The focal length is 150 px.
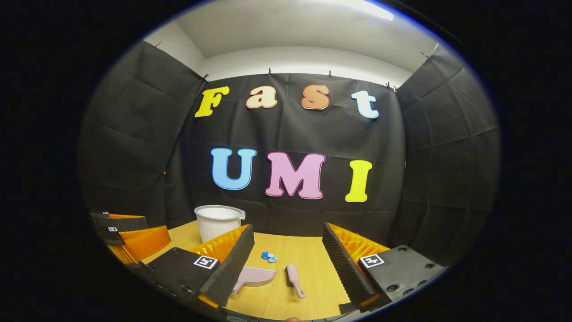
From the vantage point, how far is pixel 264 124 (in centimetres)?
92.3

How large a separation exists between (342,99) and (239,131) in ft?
2.65

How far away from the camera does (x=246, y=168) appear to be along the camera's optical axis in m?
0.90

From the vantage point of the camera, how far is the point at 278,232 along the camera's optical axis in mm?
850

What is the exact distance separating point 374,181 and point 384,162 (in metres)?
0.17

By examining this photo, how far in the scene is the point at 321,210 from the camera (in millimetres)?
831

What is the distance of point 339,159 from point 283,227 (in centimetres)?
61.5

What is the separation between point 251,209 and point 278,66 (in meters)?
1.42

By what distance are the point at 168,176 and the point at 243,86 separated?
1.01 meters

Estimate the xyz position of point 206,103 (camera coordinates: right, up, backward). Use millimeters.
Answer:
(-687, 597, -978)

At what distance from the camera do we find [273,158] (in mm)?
888

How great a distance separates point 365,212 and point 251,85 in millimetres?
1387

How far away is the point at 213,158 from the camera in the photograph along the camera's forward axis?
923 mm

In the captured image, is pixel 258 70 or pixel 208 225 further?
pixel 258 70

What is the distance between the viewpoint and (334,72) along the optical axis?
100.6 cm

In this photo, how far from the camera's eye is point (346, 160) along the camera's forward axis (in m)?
0.85

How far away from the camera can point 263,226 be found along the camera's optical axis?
860mm

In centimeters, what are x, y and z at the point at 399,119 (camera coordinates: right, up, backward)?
(89.5, 40.5, -82.0)

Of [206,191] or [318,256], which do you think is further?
[206,191]

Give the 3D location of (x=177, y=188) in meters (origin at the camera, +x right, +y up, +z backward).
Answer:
(-0.847, -0.211, -0.854)

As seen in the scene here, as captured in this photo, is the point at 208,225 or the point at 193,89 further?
the point at 193,89
